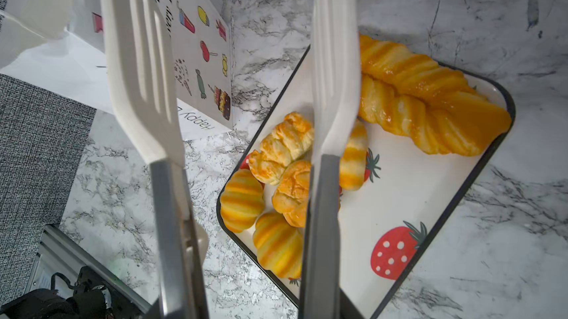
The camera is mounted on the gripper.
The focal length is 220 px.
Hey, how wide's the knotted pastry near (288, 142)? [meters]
0.053
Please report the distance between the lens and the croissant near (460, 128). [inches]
9.5
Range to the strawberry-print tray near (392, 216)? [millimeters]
287
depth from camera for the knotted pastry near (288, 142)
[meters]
0.315
